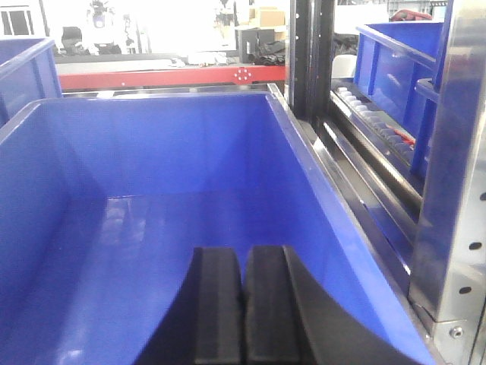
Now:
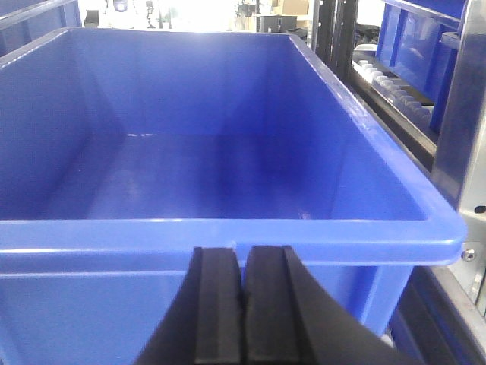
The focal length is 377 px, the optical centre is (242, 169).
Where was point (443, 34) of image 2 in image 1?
[418, 81]
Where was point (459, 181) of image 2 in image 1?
[443, 261]
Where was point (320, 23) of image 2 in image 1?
[296, 59]
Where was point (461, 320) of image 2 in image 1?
out of view
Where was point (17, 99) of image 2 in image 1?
out of view
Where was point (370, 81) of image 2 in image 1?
[348, 115]
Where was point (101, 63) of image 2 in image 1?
[77, 132]
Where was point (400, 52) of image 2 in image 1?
[377, 79]
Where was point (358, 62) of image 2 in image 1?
[337, 90]
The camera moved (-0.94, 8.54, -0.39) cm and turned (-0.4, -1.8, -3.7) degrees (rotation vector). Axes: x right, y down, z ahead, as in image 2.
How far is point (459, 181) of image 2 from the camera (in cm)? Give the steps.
In image 1: (443, 261)
Lens distortion: small
Corrected for the turn = (443, 261) rotated by (0.4, 1.8, 3.7) degrees = (452, 273)
Disparity in y = 273 - 181 = 92 px
Pixels from centre = 273 - 169 = 104 px
Depth = (focal length · move down - pixels from centre · move ahead) / disparity = (377 · 8.54 - 104 · (-0.39)) / 92 = (3219.58 - (-40.56)) / 92 = 3260.14 / 92 = 35.4 cm
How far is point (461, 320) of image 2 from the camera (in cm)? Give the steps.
In image 1: out of view, so can't triangulate
Estimated depth ≈ 30.3 cm
